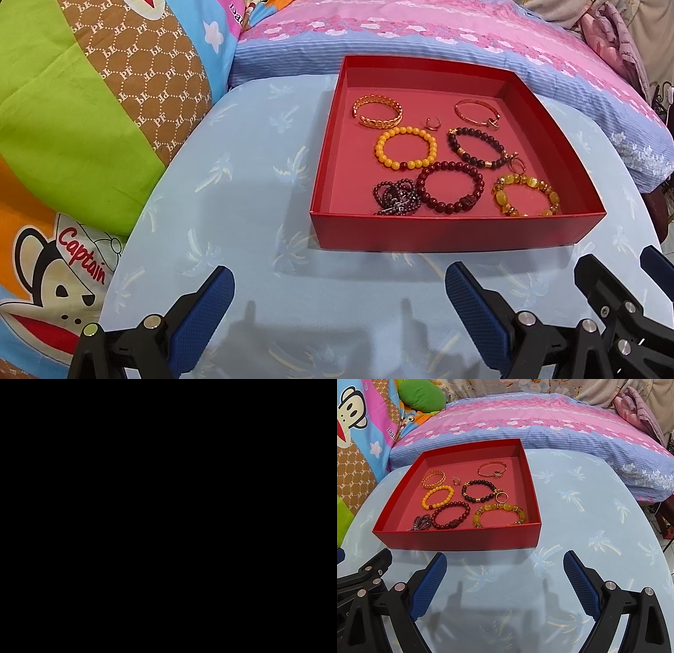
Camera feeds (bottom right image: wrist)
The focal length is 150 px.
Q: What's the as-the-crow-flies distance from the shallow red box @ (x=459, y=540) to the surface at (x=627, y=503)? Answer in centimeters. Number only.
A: 29.8
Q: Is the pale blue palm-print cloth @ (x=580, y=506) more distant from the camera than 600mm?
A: no
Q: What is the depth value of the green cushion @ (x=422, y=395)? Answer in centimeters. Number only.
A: 58.7
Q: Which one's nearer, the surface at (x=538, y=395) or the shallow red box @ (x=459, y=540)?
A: shallow red box @ (x=459, y=540)
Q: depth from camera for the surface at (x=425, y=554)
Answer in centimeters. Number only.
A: 20.0
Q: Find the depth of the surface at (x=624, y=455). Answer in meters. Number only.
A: 0.358
